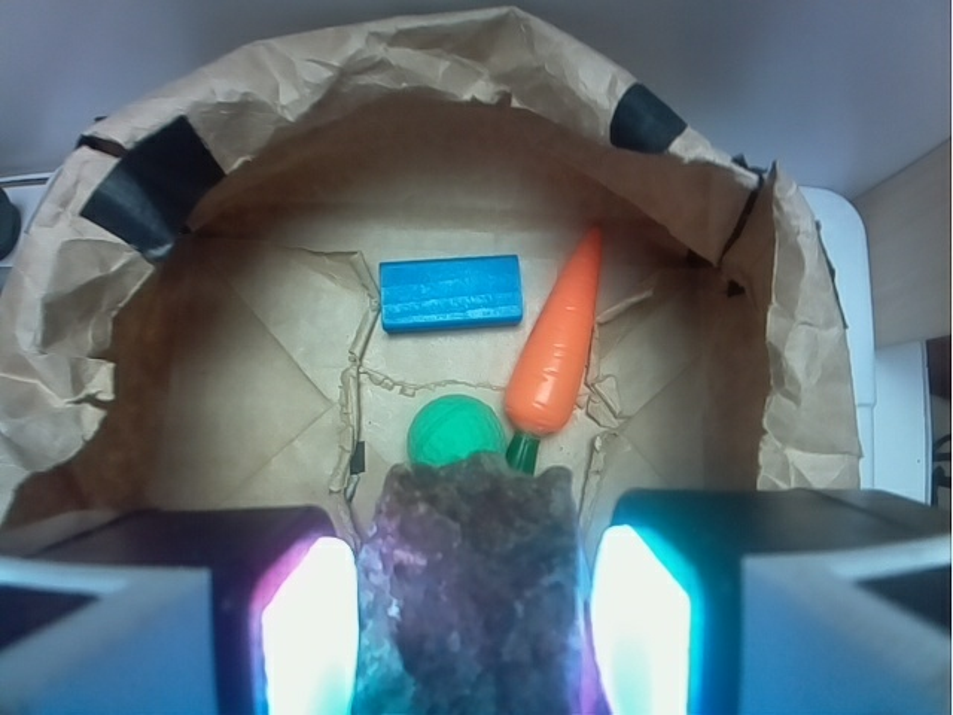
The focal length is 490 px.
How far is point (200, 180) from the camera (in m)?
0.141
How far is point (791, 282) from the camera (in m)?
0.112
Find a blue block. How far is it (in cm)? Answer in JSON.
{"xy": [448, 292], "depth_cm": 21.4}
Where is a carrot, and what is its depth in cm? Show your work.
Location: (556, 350)
Edges: (529, 337), (588, 361)
Span in pixels = √((588 - 529)² + (361 - 337)²) = 64 px
Physical span ≈ 2.7 cm
Depth = focal length · physical span / span in pixels = 490 · 2.7 / 64 = 20.7 cm
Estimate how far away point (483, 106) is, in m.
0.159
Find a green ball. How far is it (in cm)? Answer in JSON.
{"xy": [451, 434], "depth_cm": 19.6}
